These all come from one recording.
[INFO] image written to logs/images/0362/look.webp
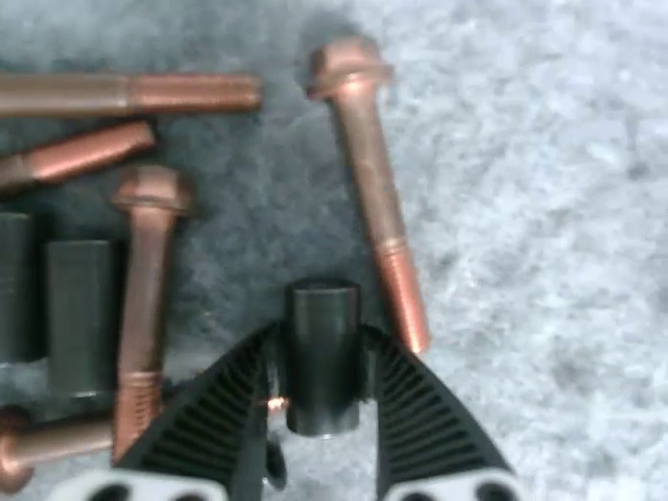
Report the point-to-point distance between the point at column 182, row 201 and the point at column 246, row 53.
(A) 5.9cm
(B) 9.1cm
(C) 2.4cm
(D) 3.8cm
(D)

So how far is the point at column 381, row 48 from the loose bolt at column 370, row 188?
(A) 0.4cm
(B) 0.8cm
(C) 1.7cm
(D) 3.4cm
(D)

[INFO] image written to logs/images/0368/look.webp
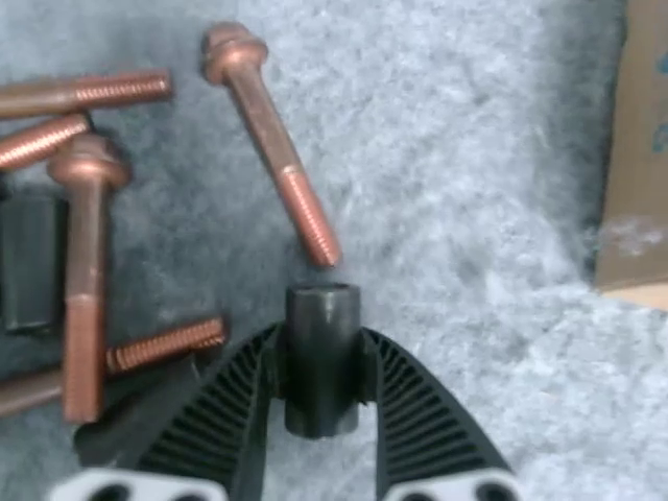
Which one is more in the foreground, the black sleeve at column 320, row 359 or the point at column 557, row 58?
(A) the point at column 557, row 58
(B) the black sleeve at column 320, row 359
(B)

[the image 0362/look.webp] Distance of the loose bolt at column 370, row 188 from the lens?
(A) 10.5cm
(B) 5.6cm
(A)

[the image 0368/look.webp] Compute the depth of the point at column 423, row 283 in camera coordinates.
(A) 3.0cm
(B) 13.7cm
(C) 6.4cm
(B)

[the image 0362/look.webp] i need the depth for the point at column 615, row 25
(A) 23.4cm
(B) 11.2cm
(B)

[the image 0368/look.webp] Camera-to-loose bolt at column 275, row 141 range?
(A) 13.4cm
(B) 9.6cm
(A)

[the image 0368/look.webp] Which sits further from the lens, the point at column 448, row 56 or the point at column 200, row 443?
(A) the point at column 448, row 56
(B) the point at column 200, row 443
(A)

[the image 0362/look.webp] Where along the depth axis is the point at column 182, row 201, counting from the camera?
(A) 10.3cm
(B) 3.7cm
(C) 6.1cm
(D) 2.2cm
(A)

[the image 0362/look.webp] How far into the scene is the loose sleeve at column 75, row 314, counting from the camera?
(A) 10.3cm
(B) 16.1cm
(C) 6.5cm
(A)

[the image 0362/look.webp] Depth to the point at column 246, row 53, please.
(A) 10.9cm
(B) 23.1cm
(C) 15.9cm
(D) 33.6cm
(A)

